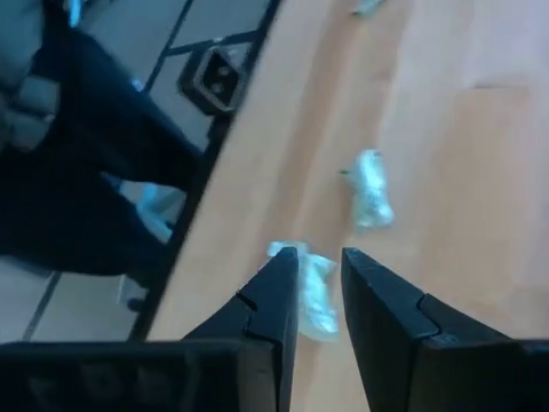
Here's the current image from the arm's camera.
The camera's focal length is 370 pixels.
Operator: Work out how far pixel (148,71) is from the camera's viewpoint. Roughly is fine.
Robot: Maybe 237 centimetres.
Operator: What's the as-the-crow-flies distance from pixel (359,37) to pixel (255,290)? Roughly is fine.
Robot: About 28 centimetres apart.
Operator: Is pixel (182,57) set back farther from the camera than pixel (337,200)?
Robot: yes
